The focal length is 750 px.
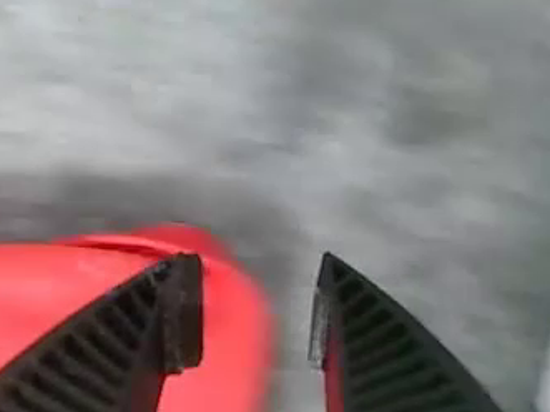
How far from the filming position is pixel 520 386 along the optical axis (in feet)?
0.578

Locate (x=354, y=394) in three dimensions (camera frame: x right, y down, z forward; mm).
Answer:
(10, 24, 99)

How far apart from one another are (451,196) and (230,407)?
6.7cm

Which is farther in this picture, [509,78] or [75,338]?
[509,78]

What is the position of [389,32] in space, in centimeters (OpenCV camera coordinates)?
(2.2, -3.3, 14.0)

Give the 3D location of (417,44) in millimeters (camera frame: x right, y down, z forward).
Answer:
(27, -31, 141)

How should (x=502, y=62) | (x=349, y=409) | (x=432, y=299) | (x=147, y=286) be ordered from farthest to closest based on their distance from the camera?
(x=432, y=299)
(x=502, y=62)
(x=147, y=286)
(x=349, y=409)

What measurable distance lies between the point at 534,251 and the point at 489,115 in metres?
0.033

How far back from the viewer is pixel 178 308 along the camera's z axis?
121mm

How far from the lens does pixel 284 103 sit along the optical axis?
0.146 metres

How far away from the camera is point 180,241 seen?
15.3cm

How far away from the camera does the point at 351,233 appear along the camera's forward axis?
15.8 centimetres

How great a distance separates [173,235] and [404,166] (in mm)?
49

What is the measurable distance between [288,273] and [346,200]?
21 mm

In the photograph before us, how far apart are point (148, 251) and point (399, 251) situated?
0.053m

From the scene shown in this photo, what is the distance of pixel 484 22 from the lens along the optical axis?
0.140 m

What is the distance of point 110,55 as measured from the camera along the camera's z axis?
0.141m

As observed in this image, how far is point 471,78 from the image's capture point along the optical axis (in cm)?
14.4

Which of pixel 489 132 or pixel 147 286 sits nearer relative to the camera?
pixel 147 286

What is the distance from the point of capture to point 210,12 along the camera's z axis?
138 mm

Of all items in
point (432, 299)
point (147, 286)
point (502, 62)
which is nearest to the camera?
point (147, 286)

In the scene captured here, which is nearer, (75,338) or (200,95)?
(75,338)

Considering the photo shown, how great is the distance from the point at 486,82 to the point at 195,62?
5.6cm
